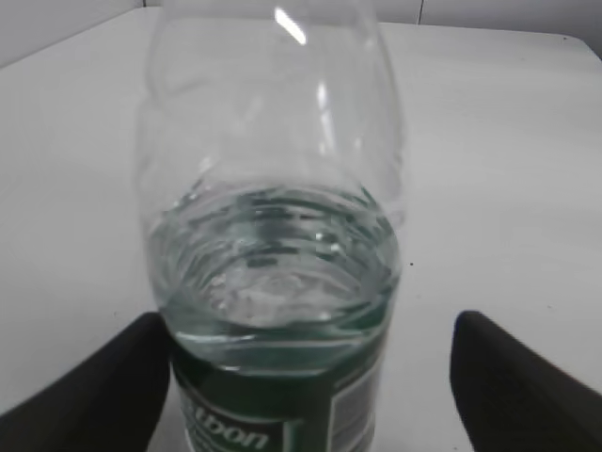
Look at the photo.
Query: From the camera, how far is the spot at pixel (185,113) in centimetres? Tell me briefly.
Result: That's 38.3 cm.
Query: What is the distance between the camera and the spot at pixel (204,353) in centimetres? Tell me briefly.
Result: 9.9 cm from the camera.
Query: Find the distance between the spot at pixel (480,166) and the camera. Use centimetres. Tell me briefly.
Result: Its depth is about 32.3 cm.
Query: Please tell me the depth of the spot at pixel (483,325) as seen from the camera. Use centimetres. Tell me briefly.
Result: 10.7 cm from the camera.
